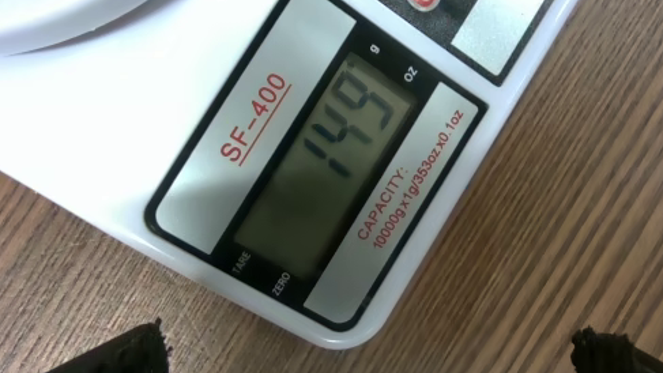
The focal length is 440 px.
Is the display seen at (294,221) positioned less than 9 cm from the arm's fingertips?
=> Yes.
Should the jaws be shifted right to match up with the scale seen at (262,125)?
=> No.
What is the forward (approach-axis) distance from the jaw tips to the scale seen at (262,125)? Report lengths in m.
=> 0.027
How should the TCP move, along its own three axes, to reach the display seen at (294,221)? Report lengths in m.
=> 0.020 to the left / 0.021 up / 0.020 forward
